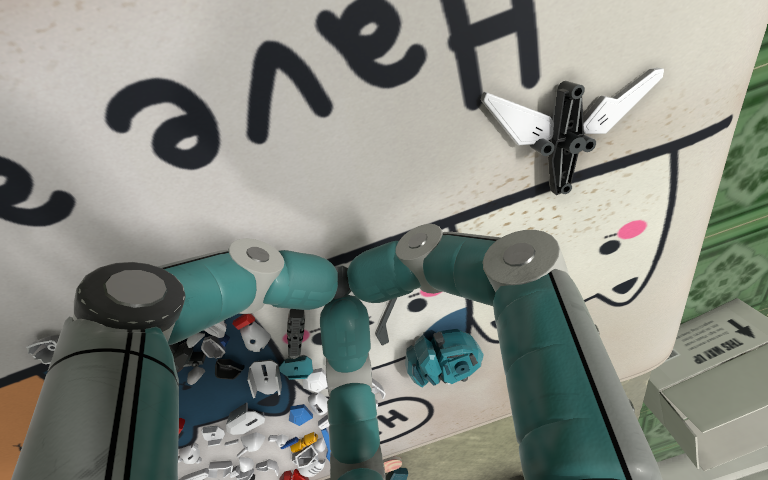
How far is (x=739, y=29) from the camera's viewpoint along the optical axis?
129 mm

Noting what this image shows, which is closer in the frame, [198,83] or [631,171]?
[198,83]

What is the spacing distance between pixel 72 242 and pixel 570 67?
20.0cm

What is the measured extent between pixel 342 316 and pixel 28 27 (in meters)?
0.125

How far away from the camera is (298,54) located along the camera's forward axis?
112 mm

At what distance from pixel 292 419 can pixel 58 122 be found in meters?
0.180

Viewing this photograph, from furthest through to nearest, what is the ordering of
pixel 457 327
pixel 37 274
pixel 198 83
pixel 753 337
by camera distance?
1. pixel 753 337
2. pixel 457 327
3. pixel 37 274
4. pixel 198 83

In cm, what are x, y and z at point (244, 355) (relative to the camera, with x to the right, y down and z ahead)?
(-7.2, 6.0, 17.7)

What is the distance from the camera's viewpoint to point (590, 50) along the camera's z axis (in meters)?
0.125

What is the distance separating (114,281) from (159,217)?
76 mm

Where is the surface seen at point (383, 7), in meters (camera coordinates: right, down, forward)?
(0.000, -0.074, 0.109)

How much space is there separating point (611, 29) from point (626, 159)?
55 mm

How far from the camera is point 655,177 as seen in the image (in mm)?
156

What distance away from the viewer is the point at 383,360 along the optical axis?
196mm

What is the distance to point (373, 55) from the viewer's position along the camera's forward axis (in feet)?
0.379

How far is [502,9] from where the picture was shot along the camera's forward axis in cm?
11.5

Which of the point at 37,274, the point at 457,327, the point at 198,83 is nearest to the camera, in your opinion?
the point at 198,83

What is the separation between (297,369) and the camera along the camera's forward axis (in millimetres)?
181

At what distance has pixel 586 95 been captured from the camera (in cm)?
13.4

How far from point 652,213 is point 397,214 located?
0.126m

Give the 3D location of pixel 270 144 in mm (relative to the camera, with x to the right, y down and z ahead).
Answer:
(-41, -35, 125)

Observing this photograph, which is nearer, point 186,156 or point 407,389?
point 186,156

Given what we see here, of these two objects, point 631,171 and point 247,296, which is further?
point 631,171
